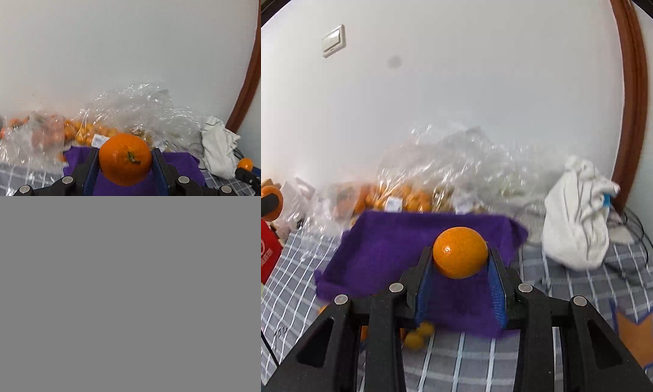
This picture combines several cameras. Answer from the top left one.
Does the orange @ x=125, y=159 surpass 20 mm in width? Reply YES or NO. YES.
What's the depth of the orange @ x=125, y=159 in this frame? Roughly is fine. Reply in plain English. The z-distance from the camera to the orange @ x=125, y=159 is 4 in.
